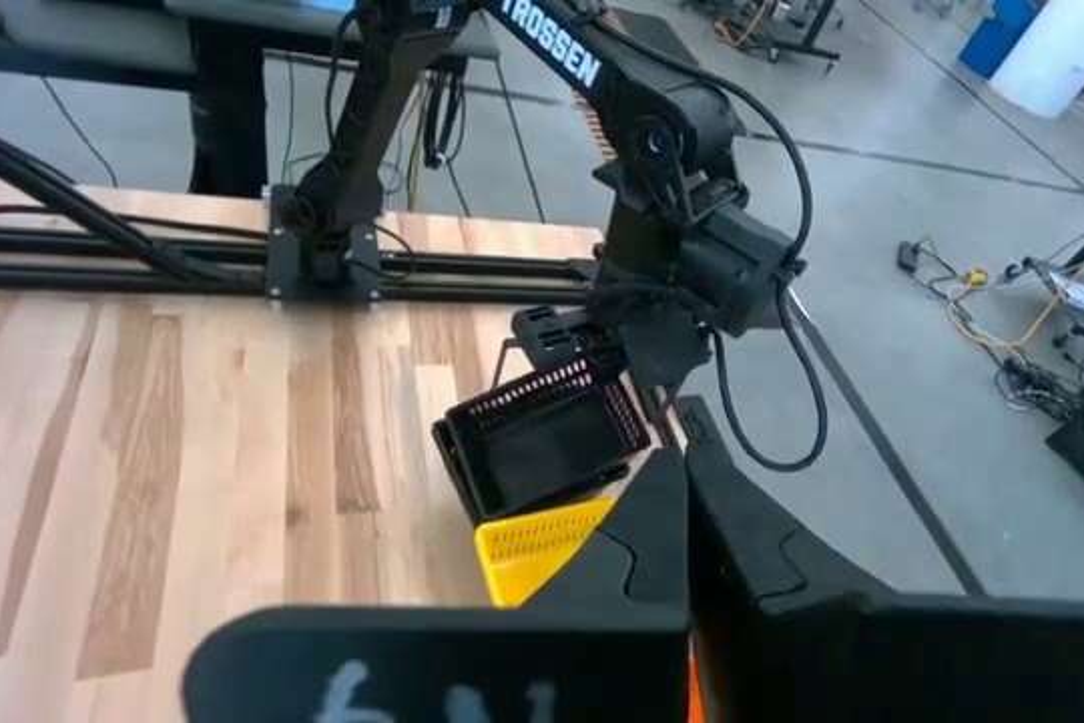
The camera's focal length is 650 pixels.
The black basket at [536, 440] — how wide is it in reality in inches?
approx. 4.6 inches
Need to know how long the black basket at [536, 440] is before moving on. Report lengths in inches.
approx. 6.8 inches
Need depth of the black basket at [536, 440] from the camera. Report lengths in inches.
approx. 22.7 inches
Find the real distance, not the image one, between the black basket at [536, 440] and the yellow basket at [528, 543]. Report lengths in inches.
approx. 3.6 inches
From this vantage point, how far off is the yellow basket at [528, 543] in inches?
approx. 22.5 inches
